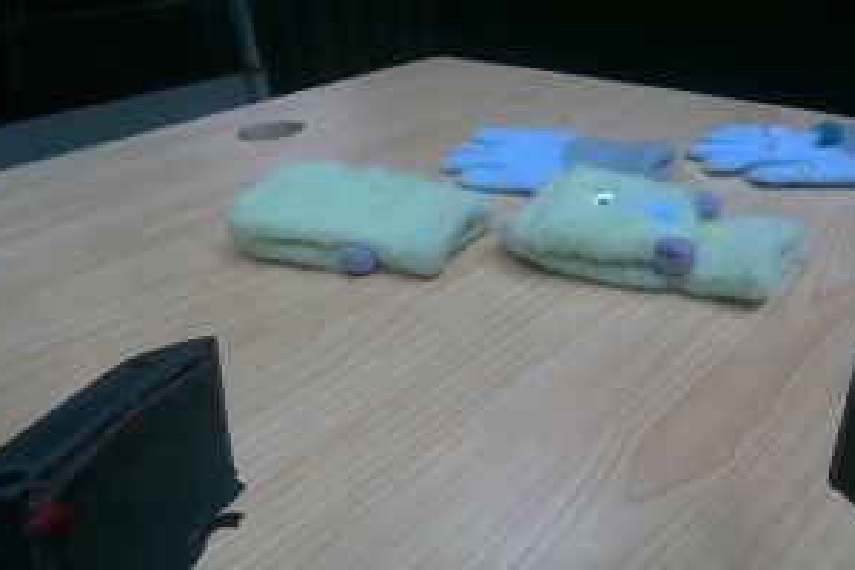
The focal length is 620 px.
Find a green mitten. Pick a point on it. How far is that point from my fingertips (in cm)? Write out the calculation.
Where the fingertips would meet: at (529, 378), depth ≈ 11.2 cm
Green mitten: at (354, 220), depth ≈ 27.1 cm
Forward = object depth − fingertip depth = 27.1 − 11.2 = 15.9 cm
Right of the fingertips ≈ -6.1 cm
Down from the fingertips ≈ -5.9 cm
Straight-line distance = √(forward² + right² + down²) = √(15.9² + (-6.1)² + (-5.9)²) = 18.0 cm
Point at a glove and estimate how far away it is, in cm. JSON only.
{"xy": [827, 155], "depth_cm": 32.7}
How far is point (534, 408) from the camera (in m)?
0.193
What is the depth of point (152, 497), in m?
0.073
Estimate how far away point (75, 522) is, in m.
0.061
